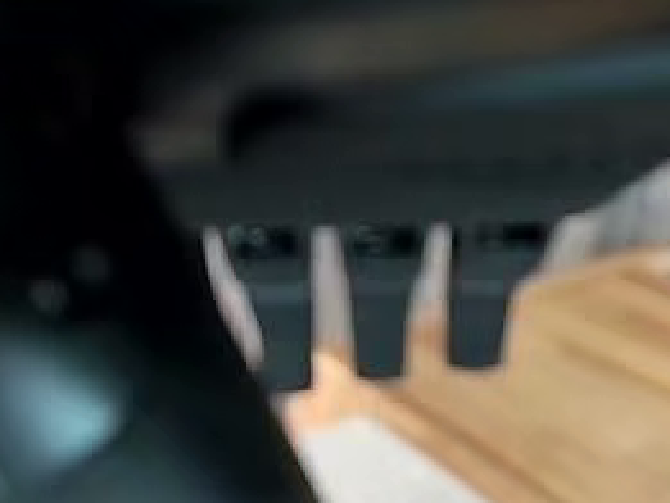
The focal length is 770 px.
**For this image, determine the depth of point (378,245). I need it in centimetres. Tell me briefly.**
Seen from the camera, point (378,245) lies at a depth of 12 centimetres.

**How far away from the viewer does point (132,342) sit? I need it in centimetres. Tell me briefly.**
Along the camera's viewing axis, point (132,342) is 7 centimetres out.

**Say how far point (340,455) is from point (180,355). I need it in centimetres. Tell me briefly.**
The direct distance between point (340,455) and point (180,355) works out to 41 centimetres.

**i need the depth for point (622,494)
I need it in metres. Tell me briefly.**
Along the camera's viewing axis, point (622,494) is 0.42 metres out.

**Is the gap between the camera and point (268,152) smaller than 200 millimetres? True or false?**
true

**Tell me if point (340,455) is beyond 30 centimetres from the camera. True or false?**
true

